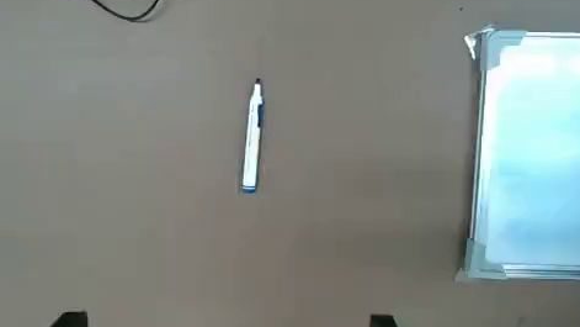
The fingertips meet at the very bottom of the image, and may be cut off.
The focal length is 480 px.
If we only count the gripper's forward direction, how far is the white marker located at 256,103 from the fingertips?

43.1 cm

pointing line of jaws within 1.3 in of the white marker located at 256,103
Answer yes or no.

no

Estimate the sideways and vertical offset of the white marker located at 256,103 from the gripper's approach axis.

right by 0.1 cm, up by 7.2 cm

